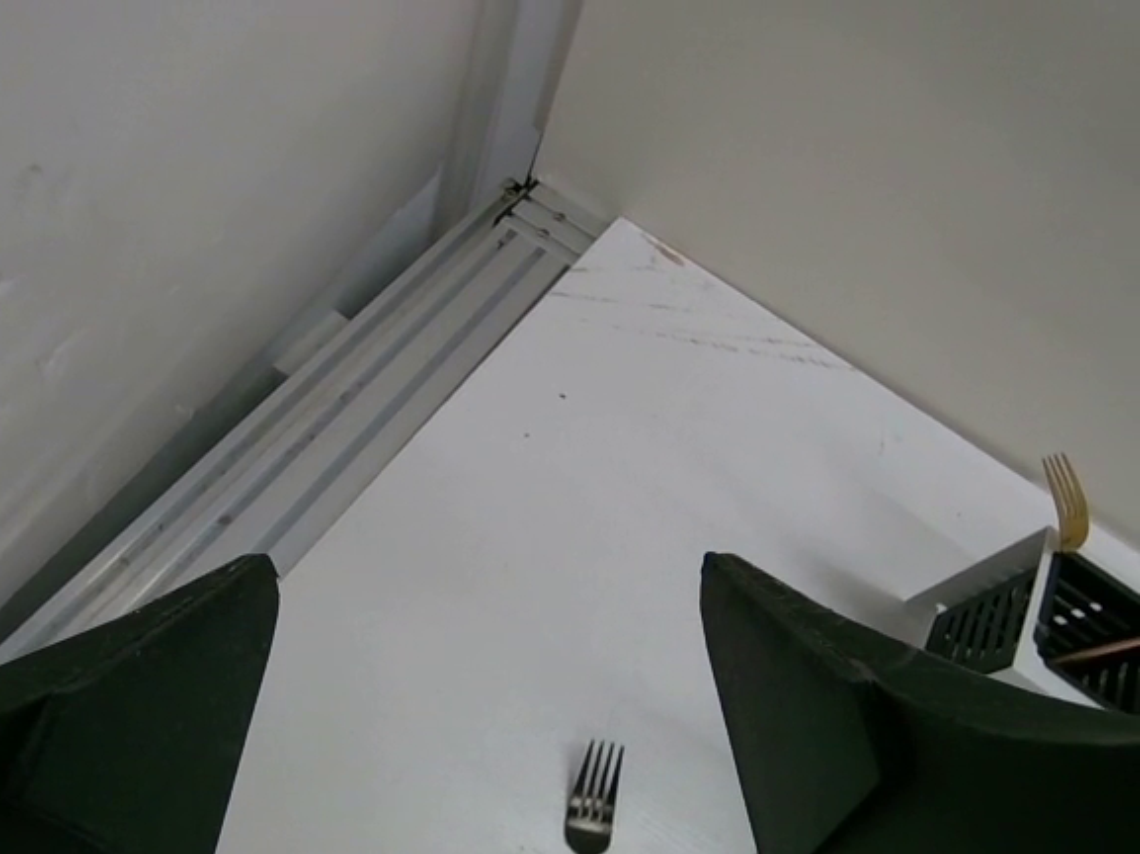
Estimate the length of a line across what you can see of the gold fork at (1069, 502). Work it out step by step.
Physical span ≈ 5.5 cm
Edge pixels: (1058, 453), (1080, 549)
Span in pixels = √((1080 - 1058)² + (549 - 453)²) = 98 px
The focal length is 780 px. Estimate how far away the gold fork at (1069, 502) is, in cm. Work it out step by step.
Distance from the camera = focal length · physical span / span in pixels = 780 · 5.5 / 98 = 43.8 cm
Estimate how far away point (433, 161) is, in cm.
73.5
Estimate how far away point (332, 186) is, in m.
0.566
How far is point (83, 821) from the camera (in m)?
0.084
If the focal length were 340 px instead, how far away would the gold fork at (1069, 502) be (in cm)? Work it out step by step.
Distance from the camera = focal length · physical span / span in pixels = 340 · 5.5 / 98 = 19.1 cm
